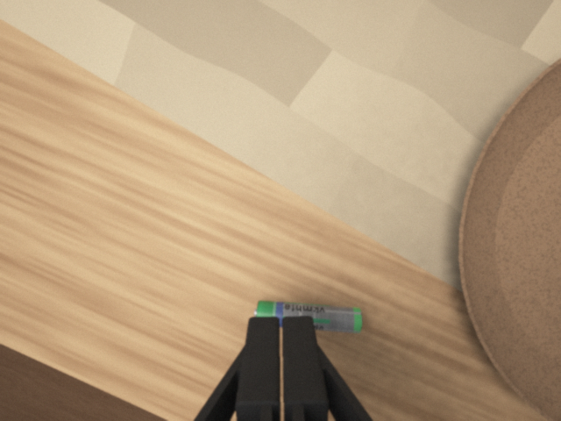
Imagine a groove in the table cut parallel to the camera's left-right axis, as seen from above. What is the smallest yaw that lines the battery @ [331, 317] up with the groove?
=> ~3 deg.
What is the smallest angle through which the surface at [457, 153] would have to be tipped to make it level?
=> ~0 deg.
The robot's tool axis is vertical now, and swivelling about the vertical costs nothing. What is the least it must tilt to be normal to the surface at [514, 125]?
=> ~30 deg.
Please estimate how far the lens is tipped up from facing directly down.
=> ~4 deg.
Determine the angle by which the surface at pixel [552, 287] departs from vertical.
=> ~90 deg.
